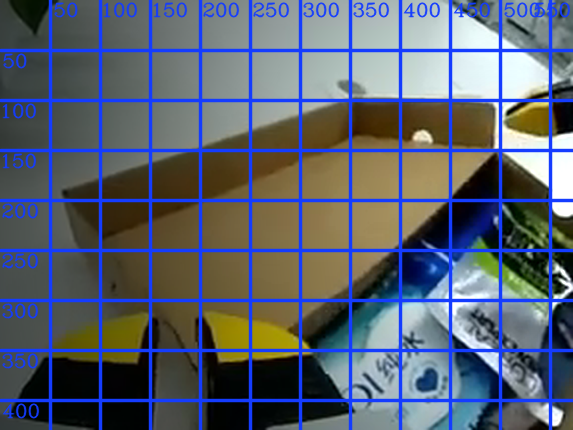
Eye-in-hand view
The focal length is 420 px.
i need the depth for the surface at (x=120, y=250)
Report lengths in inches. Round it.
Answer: Approximately 10 inches.
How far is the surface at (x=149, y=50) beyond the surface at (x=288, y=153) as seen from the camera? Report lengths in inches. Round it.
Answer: Approximately 5 inches.
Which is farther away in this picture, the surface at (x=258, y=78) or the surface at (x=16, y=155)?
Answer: The surface at (x=258, y=78).
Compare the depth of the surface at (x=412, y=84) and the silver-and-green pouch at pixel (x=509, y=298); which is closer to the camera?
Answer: The silver-and-green pouch at pixel (x=509, y=298).
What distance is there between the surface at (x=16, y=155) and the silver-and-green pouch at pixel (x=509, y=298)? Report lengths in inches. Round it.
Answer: Approximately 16 inches.
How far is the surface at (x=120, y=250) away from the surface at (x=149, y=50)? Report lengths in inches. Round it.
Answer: Approximately 14 inches.
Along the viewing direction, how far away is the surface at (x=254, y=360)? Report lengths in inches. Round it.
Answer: Approximately 4 inches.
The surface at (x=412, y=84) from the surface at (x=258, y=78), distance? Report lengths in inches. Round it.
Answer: Approximately 10 inches.
